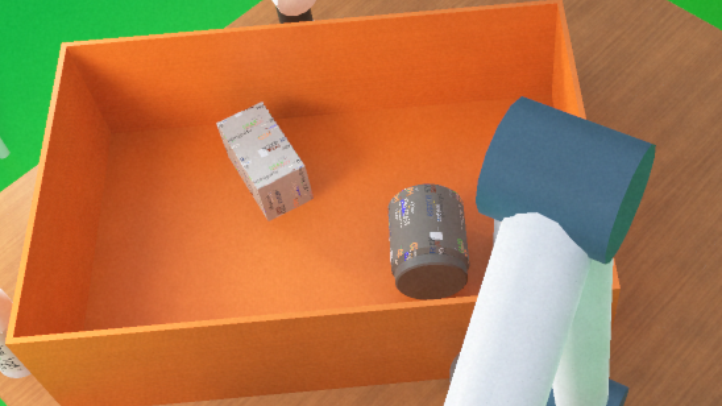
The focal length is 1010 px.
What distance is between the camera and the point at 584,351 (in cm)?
71.5

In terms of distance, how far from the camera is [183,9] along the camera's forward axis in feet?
8.665

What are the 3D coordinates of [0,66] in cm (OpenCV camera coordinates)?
(-89.1, -33.8, 259.4)

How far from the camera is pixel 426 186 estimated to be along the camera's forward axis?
115.5 centimetres

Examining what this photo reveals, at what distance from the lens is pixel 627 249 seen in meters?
1.182

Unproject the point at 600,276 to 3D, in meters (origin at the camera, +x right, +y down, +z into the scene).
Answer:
(0.142, 0.044, 0.589)

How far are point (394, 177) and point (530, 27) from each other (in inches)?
9.93

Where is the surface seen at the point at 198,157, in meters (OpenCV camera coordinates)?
(-0.210, -0.059, 1.333)

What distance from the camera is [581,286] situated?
0.507 metres

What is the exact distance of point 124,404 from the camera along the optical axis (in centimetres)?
113.6

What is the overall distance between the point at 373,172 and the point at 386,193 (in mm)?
38

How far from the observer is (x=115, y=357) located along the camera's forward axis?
3.424 feet

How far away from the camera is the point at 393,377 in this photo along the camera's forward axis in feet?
3.639

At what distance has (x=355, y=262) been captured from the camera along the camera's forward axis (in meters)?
1.213

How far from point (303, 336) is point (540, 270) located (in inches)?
21.98
